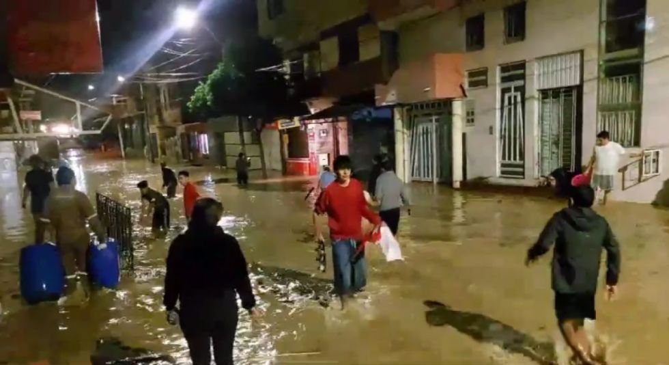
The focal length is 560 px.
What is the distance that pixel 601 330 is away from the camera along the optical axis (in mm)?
5527

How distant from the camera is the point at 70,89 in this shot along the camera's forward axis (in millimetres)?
34781

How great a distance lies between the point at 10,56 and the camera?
11578 millimetres

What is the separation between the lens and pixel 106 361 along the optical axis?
211 inches

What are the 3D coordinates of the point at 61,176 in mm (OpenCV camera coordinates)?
(-3360, -80, 6906)

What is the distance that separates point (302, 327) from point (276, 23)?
25.5m

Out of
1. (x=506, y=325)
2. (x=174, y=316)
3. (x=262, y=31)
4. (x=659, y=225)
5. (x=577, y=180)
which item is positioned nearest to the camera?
(x=174, y=316)

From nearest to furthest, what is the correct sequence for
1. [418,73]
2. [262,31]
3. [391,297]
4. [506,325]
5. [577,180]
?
[577,180]
[506,325]
[391,297]
[418,73]
[262,31]

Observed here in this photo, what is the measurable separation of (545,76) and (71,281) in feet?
41.6

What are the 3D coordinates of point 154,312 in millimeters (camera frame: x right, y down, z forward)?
(-2219, 1596, 6914)

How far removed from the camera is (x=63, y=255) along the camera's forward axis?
23.5 feet

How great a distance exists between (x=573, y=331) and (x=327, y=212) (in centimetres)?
283

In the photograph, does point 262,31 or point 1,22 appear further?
point 262,31

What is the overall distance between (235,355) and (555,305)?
9.72 ft

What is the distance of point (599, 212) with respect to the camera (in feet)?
39.3

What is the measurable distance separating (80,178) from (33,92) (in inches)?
650

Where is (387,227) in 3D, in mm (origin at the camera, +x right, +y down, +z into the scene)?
(694, 587, 7355)

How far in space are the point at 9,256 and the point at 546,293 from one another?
968 centimetres

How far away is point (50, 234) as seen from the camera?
902 cm

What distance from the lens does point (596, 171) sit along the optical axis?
12.0 metres

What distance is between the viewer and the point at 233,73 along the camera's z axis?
27.2 metres

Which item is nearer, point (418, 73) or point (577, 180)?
point (577, 180)

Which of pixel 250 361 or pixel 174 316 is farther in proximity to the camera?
pixel 250 361
